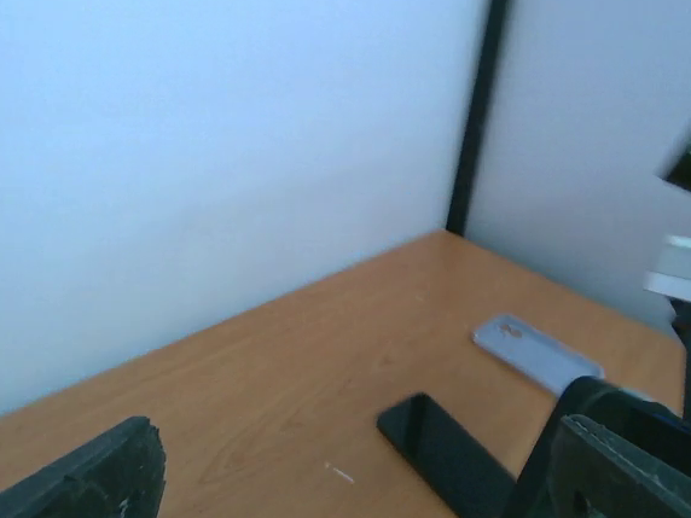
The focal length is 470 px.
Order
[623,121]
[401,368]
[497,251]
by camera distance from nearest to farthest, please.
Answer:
[401,368] → [623,121] → [497,251]

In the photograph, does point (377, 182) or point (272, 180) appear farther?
point (377, 182)

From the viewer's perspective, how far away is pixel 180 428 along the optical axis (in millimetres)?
478

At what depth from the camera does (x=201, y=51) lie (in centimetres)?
47.1

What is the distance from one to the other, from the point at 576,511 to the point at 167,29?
48.7 cm

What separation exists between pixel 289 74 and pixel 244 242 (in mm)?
212

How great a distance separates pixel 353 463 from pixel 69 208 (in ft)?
1.201

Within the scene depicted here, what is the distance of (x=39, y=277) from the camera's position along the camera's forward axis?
459 mm

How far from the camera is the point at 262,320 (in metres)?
0.635

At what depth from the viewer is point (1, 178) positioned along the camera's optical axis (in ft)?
1.322

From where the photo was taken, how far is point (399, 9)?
0.621 meters

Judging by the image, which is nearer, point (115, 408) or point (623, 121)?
point (115, 408)

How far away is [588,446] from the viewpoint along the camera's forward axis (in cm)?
7.7

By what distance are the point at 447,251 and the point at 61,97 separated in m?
0.605

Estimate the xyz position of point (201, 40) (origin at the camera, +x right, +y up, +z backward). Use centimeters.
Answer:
(-14.1, 21.3, -46.6)

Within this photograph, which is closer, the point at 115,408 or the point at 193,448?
the point at 193,448

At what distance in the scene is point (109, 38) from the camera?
0.412 metres

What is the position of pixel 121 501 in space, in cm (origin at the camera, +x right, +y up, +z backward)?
(-3.8, -4.1, -7.9)

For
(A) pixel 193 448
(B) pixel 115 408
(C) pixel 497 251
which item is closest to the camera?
(A) pixel 193 448

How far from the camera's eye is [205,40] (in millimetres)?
469

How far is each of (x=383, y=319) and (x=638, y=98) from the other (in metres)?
0.455

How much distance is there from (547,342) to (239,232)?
1.390 feet

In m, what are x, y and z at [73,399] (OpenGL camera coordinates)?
(-0.293, -0.151, -0.502)
